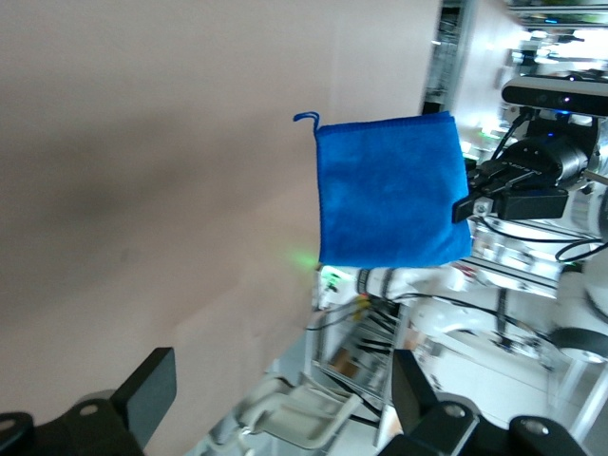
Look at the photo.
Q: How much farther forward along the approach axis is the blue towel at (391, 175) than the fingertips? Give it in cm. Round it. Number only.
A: 23
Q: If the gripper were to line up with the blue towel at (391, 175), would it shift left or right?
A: right
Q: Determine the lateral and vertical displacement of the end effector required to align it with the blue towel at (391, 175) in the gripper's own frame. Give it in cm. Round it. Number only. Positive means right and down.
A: 10, -10
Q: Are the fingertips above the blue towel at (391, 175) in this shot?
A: no
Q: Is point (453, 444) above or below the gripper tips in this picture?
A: below
